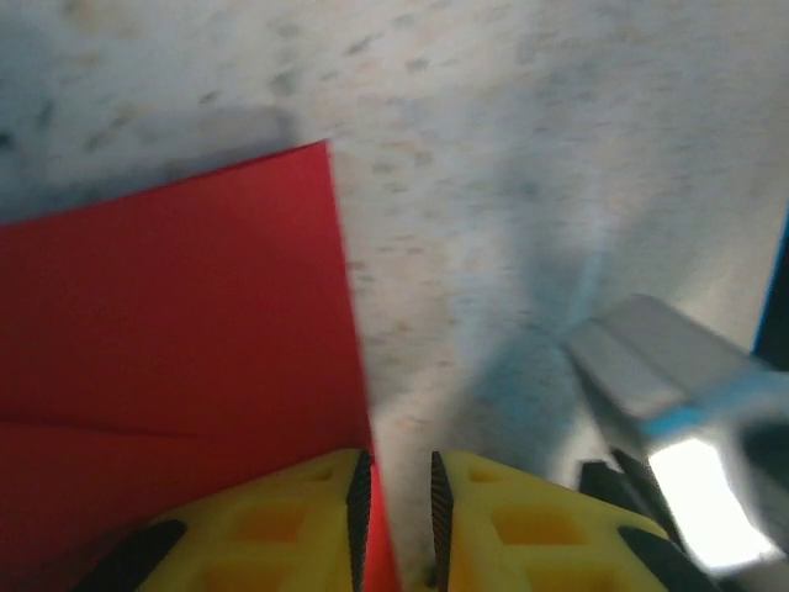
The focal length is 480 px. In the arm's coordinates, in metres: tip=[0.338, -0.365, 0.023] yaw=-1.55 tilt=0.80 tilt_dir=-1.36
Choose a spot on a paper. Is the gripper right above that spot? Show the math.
Paper: at (171, 322)
Going straight down, the gripper lands at: (365, 447)
Error right in the image ~ -0.034 m
Error up in the image ~ 0.038 m
Image right, in the arm's axes = (cos(yaw), sin(yaw)) = (cos(-1.55), sin(-1.55)) = (0.021, -1.000)
Image up, in the arm's axes = (-sin(yaw), cos(yaw)) = (1.000, 0.021)
Move = error right * image right + error up * image up = -0.034 * (0.021, -1.000) + 0.038 * (1.000, 0.021) = (0.037, 0.035) m
New position = tip + move = (0.338, -0.365) + (0.037, 0.035) = (0.375, -0.330) m
Length of the move = sqrt(0.037**2 + 0.035**2) = 0.051 m
Lined up (within 0.02 m)? 0.051 >= 0.02, so no
